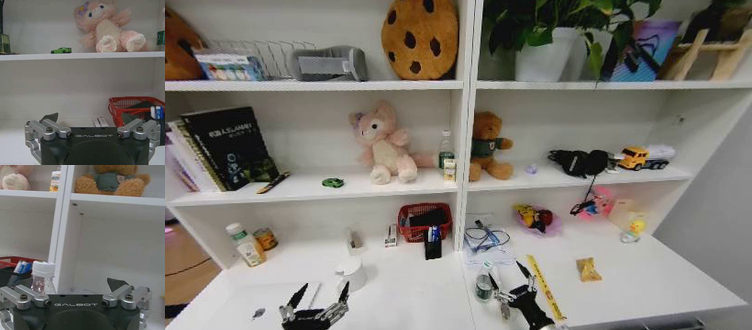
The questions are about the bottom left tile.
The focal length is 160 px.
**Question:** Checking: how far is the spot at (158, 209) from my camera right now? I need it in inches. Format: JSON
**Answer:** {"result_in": 17.0}

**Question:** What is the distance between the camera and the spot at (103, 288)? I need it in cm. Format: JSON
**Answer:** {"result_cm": 64.7}

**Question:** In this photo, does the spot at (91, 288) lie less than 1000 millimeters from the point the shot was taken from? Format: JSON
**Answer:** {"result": true}

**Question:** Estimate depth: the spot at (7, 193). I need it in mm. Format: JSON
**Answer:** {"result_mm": 446}

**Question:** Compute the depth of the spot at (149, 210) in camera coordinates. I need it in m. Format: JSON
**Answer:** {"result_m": 0.441}

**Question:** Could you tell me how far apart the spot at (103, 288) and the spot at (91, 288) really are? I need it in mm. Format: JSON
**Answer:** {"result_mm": 48}

